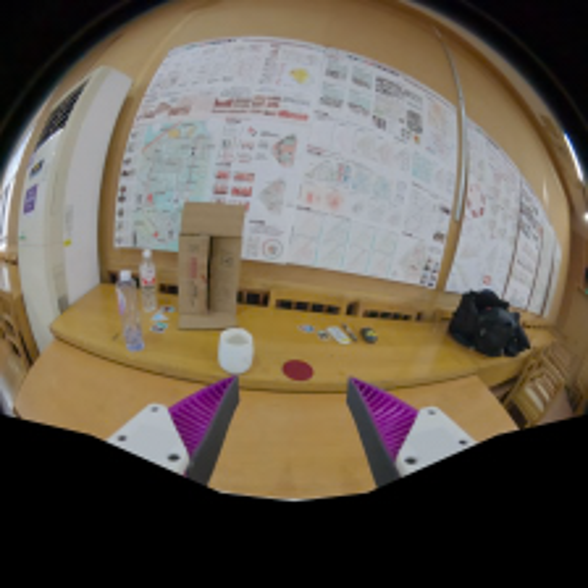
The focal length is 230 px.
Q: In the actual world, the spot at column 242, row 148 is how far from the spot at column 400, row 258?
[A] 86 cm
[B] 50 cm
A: [A] 86 cm
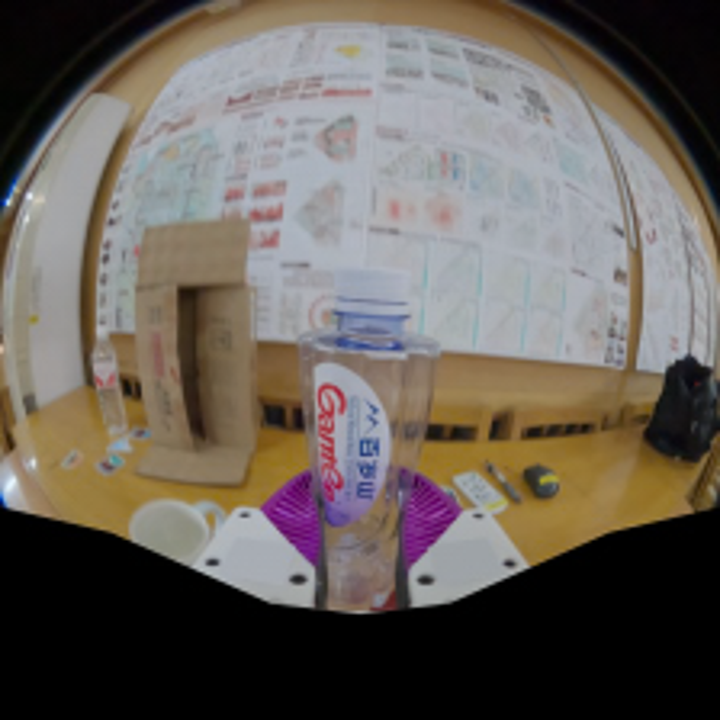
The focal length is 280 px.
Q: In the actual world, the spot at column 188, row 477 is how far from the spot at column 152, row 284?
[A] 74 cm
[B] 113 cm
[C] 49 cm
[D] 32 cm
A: [D] 32 cm
